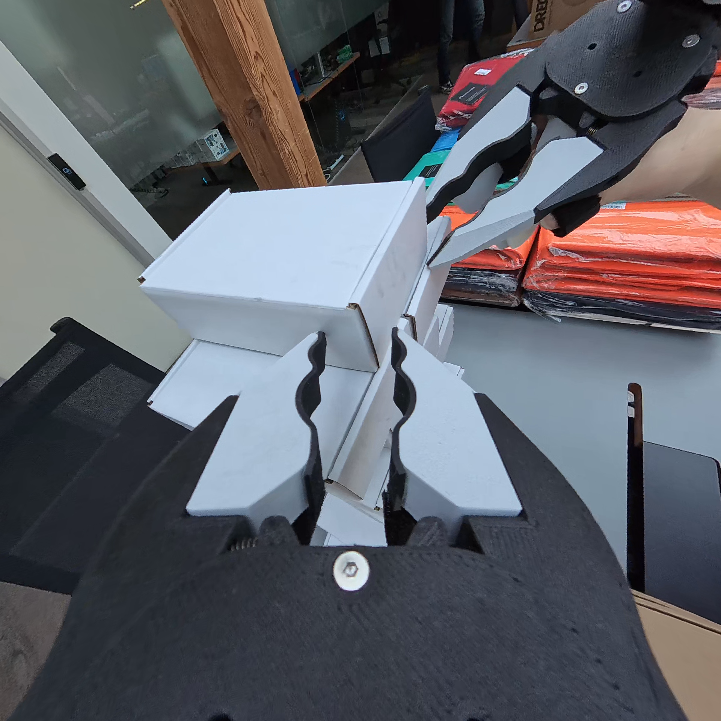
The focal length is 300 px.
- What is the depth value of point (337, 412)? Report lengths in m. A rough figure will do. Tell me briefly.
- I'd estimate 0.16 m.
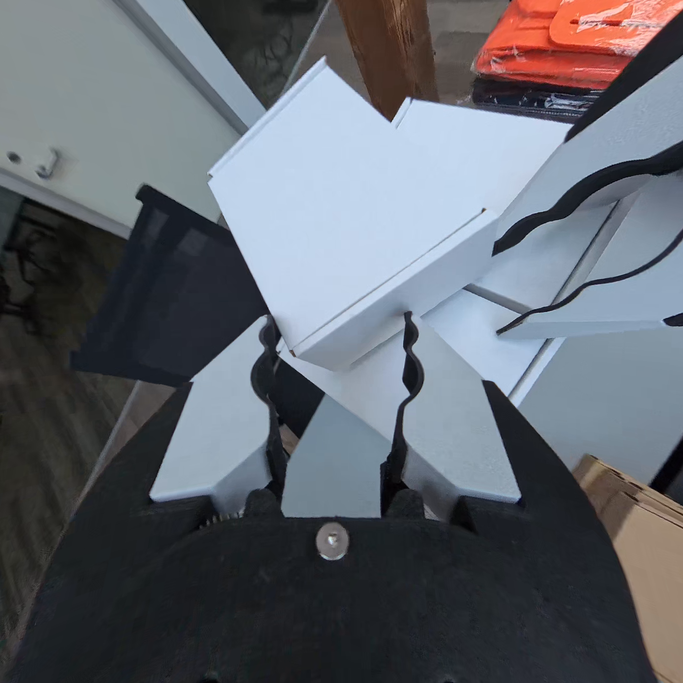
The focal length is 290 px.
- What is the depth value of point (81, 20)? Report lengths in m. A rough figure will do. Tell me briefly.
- I'd estimate 1.25 m.
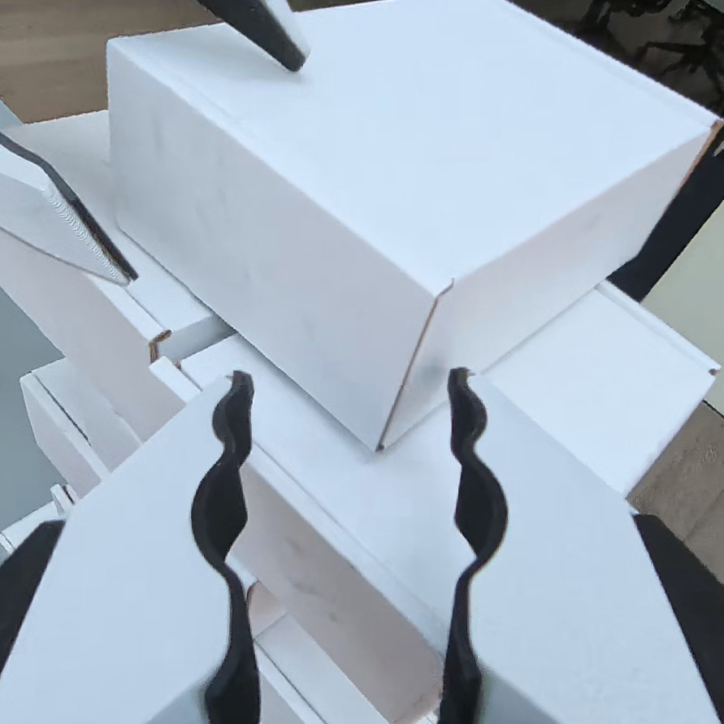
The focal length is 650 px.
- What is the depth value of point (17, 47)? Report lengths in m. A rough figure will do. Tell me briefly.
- I'd estimate 2.54 m.
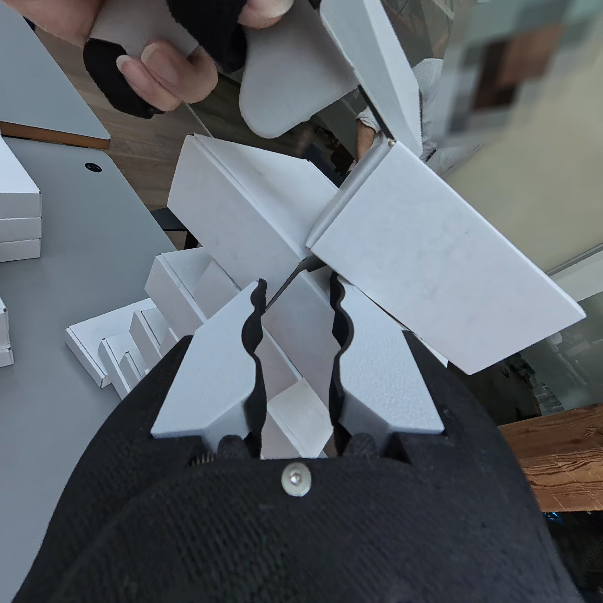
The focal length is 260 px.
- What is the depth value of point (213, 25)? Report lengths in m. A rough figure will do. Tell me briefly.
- I'd estimate 0.08 m.
